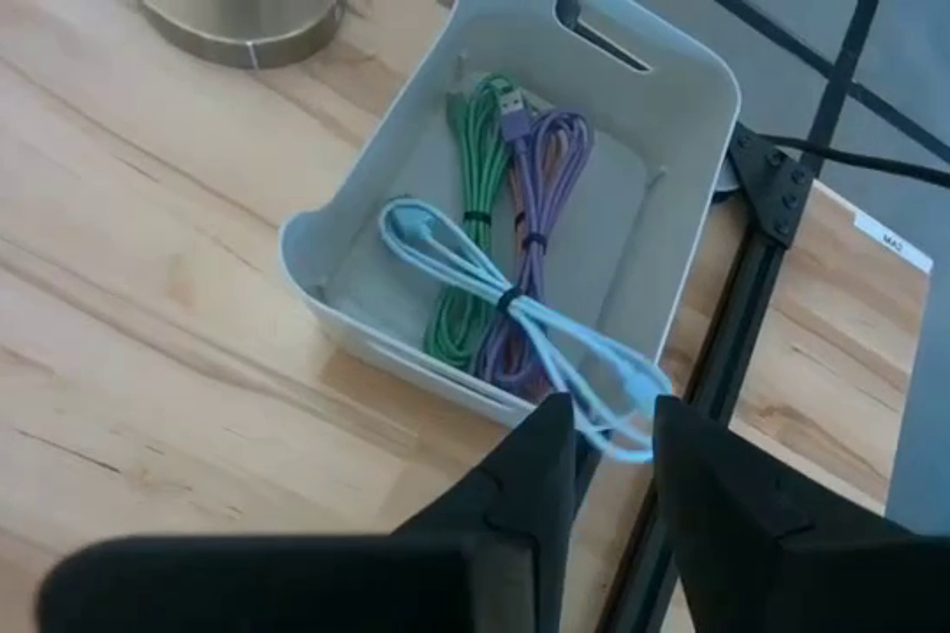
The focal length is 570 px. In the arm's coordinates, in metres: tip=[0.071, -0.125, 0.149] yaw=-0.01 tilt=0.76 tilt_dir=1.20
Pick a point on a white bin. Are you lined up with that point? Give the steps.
White bin: pixel (692, 123)
Where the gripper would land if lowered vertically: (465, 478)
Error right in the picture ≈ 0.095 m
Error up in the picture ≈ 0.173 m
Picture right, in the arm's axes = (cos(yaw), sin(yaw)) = (cos(-0.01), sin(-0.01)) = (1.000, -0.010)
Picture up, in the arm's axes = (-sin(yaw), cos(yaw)) = (0.010, 1.000)
Move = error right · picture right + error up · picture up = 0.095 · (1.000, -0.010) + 0.173 · (0.010, 1.000) = (0.097, 0.172) m
New position = tip + move = (0.071, -0.125) + (0.097, 0.172) = (0.168, 0.047) m
Distance to move = √(0.097² + 0.172²) = 0.197 m
Lined up (within 0.02 m)? 0.197 ≥ 0.02, so no
